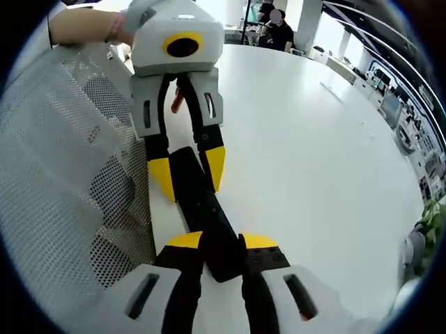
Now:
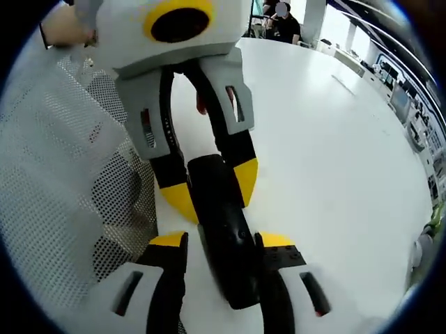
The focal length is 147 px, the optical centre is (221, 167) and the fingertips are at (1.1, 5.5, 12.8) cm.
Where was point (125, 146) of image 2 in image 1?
[120, 151]
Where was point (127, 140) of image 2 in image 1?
[122, 145]
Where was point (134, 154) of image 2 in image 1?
[127, 159]
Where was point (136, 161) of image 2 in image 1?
[130, 165]
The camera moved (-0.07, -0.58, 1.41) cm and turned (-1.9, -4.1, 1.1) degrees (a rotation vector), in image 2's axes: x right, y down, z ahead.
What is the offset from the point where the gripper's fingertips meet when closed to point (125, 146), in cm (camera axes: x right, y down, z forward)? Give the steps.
Match in image 1: (120, 151)
Lens distortion: too large to triangulate
Depth by eye ≈ 15.6 cm
Right of the camera ≈ -12.1 cm
Down from the camera ≈ -2.6 cm
From the fingertips = (right, down, depth) - fingertips = (-12.1, -2.6, 15.6) - (1.1, 5.5, 12.8) = (-13.2, -8.1, 2.8) cm
Is that point where the fingertips would close? no
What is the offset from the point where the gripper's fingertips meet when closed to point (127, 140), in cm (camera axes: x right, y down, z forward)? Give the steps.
Match in image 1: (122, 145)
Lens distortion: too large to triangulate
Depth by eye ≈ 16.1 cm
Right of the camera ≈ -12.2 cm
Down from the camera ≈ -3.4 cm
From the fingertips = (right, down, depth) - fingertips = (-12.2, -3.4, 16.1) - (1.1, 5.5, 12.8) = (-13.3, -8.9, 3.3) cm
Is that point where the fingertips would close? no
